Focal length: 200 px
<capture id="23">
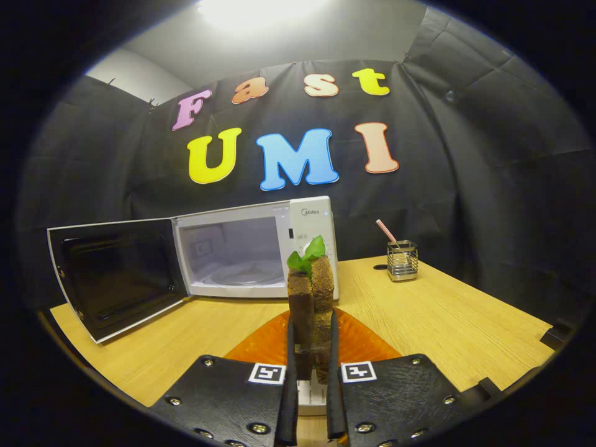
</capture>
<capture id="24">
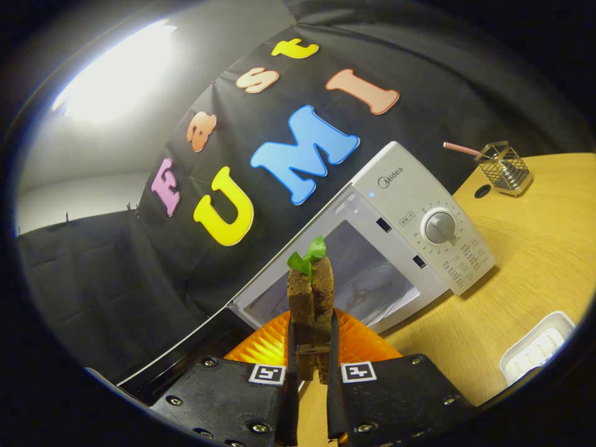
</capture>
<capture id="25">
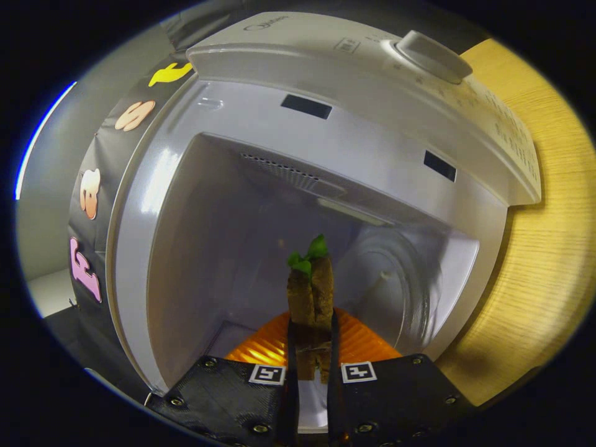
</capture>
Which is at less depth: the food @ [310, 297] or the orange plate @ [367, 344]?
The orange plate.
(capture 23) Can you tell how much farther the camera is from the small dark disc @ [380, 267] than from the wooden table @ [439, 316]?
Roughly 0.372 m.
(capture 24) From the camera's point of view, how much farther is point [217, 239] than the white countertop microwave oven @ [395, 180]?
Roughly 0.670 m.
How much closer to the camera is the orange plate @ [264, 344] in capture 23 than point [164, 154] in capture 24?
0.875 m.
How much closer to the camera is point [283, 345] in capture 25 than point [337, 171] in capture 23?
0.724 m.
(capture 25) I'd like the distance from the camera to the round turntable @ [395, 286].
Roughly 0.156 m.
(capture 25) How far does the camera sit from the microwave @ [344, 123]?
Roughly 0.081 m.
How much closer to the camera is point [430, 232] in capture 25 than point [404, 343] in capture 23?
0.076 m.
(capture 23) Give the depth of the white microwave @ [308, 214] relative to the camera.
Roughly 0.379 m.
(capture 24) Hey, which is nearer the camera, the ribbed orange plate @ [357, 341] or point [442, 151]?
The ribbed orange plate @ [357, 341].
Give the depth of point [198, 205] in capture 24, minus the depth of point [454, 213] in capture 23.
0.251 m.
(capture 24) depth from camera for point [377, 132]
Roughly 0.575 m.
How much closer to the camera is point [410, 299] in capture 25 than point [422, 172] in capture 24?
0.055 m.
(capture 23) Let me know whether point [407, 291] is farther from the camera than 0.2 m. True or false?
True.
